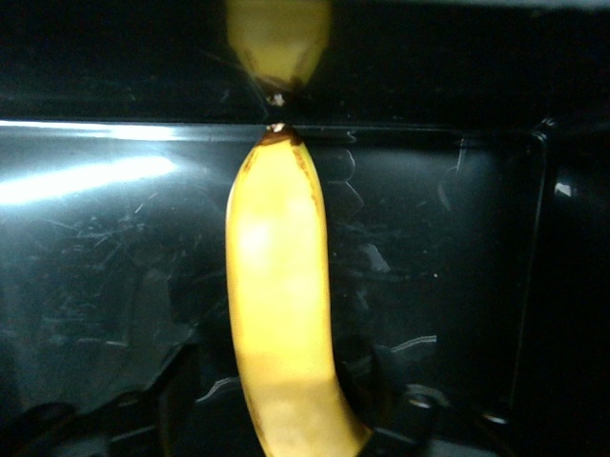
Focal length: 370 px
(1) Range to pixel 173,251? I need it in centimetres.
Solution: 15.2 cm
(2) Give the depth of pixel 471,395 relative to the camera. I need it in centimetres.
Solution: 16.9 cm
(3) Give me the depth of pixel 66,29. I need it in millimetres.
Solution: 68 mm
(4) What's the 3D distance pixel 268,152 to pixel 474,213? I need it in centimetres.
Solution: 9.1 cm
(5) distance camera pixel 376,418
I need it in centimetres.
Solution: 14.9 cm
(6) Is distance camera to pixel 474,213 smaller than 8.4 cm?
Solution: no
